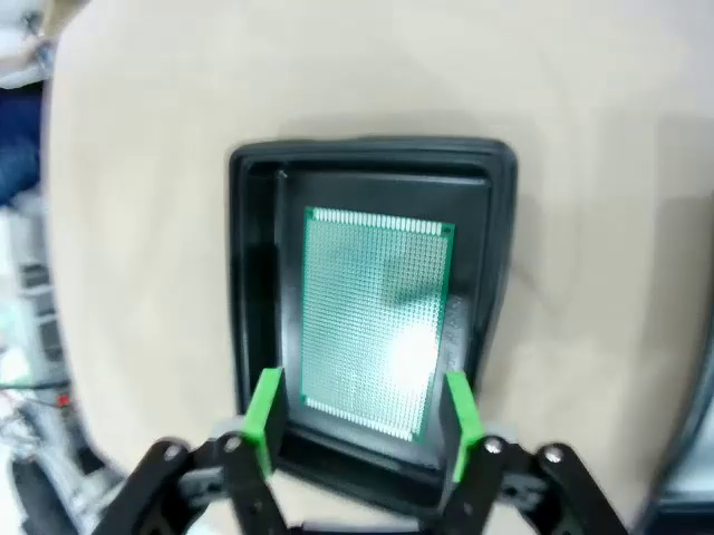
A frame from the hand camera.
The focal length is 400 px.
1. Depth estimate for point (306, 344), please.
Approximately 23.1 cm.
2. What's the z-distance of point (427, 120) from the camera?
Its depth is about 17.2 cm.
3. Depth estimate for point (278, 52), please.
20.0 cm or so.
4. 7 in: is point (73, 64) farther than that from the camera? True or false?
true
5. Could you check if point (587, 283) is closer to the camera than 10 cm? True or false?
false
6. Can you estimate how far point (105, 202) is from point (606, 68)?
That's roughly 38.8 cm.
